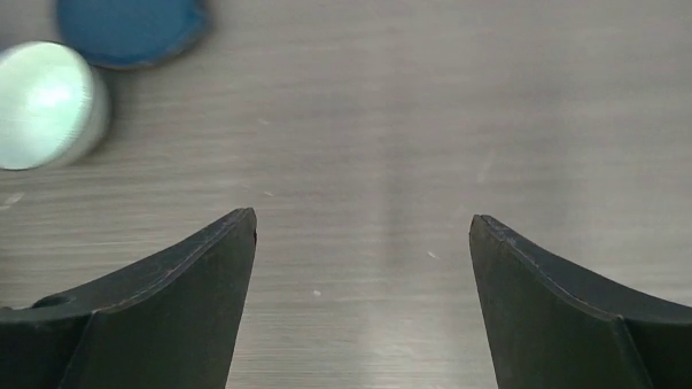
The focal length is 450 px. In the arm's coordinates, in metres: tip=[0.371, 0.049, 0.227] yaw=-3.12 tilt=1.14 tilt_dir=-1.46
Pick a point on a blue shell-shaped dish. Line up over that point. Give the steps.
Blue shell-shaped dish: at (129, 12)
Spot straight below the gripper: (412, 262)
Error right in the picture ≈ -0.256 m
Error up in the picture ≈ 0.227 m
Picture right, in the arm's axes = (cos(yaw), sin(yaw)) = (cos(-3.12), sin(-3.12)) = (-1.000, -0.022)
Picture up, in the arm's axes = (-sin(yaw), cos(yaw)) = (0.022, -1.000)
Move = error right * picture right + error up * picture up = -0.256 * (-1.000, -0.022) + 0.227 * (0.022, -1.000) = (0.261, -0.221) m
Goal = tip + move = (0.371, 0.049) + (0.261, -0.221) = (0.632, -0.172) m
Distance to move = sqrt(0.261^2 + (-0.221)^2) = 0.342 m
Already lined up (within 0.02 m)? 0.342 >= 0.02, so no
